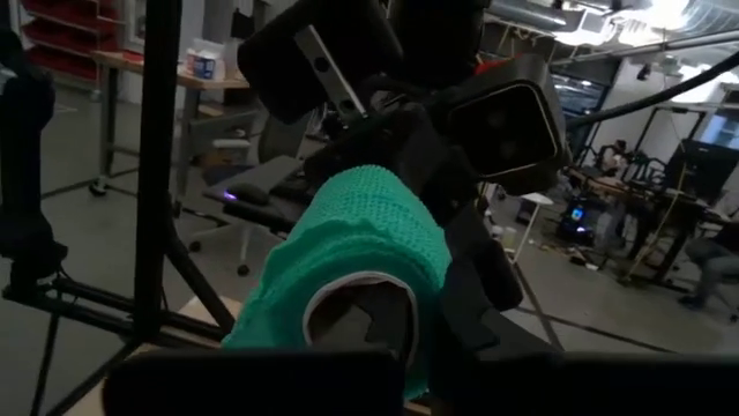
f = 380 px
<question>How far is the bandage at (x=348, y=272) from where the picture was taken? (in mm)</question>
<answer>About 92 mm from the camera.</answer>
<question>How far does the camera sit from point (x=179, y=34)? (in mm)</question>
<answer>Maybe 515 mm.</answer>
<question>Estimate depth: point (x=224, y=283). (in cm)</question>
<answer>The depth is 206.3 cm.</answer>
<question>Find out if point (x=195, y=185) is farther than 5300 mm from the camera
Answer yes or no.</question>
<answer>no</answer>
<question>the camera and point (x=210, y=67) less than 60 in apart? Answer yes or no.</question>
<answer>no</answer>
